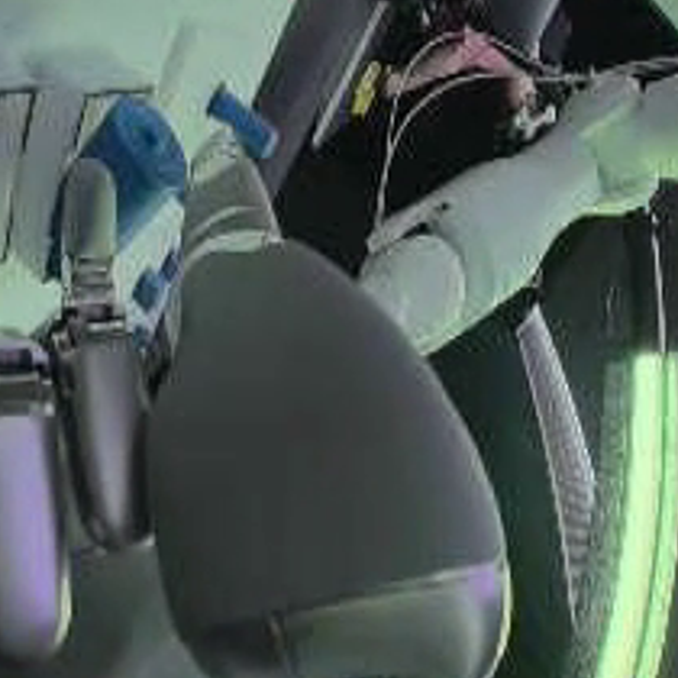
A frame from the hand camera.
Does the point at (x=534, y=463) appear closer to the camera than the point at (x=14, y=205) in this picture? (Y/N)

N.

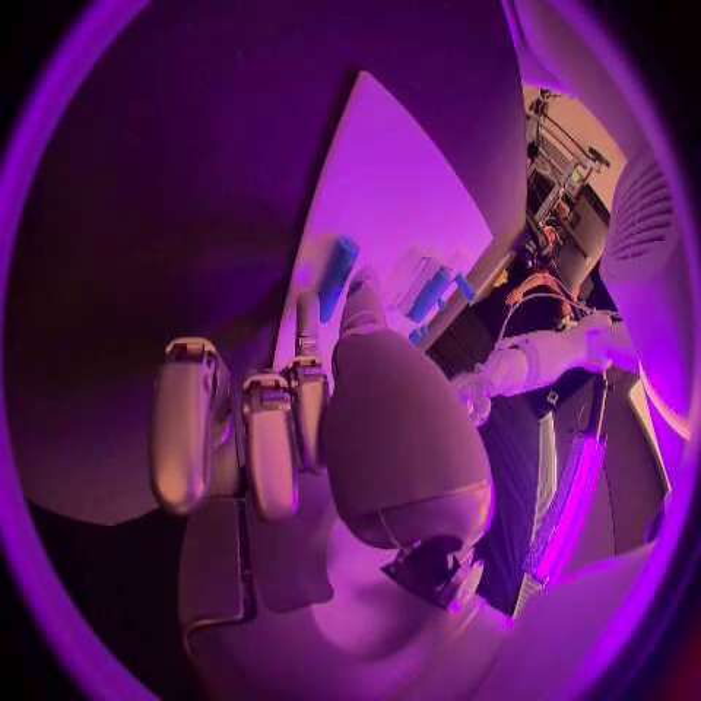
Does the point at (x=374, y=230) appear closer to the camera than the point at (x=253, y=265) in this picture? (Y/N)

N.

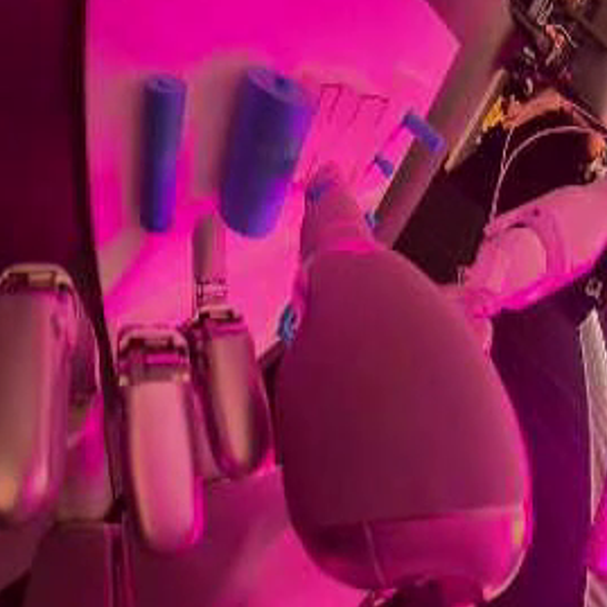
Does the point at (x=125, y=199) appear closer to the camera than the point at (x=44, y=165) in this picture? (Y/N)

N.

